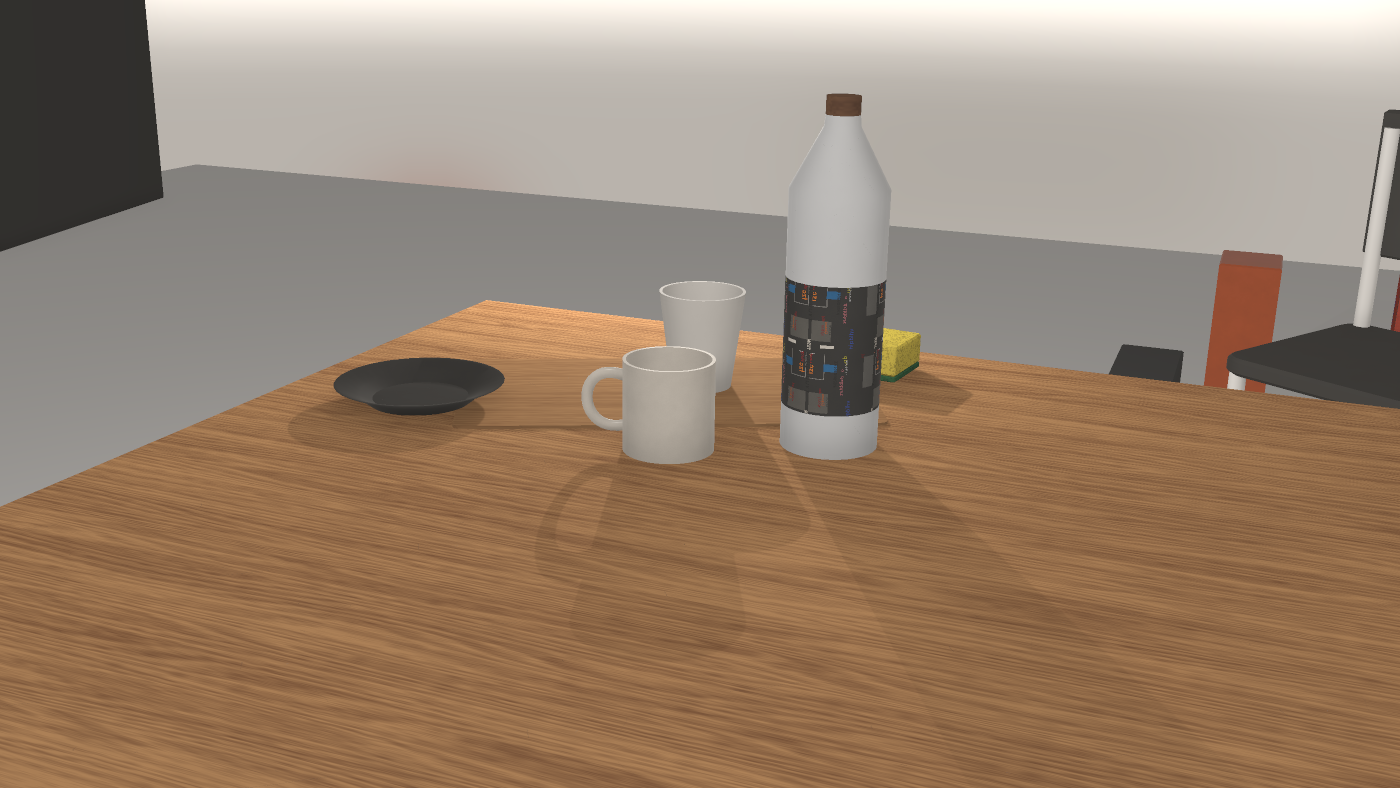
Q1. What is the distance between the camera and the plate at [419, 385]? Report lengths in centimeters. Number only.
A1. 143

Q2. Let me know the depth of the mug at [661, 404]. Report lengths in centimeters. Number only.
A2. 123

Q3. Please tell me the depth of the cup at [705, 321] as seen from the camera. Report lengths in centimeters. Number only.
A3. 140

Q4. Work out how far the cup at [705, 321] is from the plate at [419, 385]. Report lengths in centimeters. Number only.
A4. 29

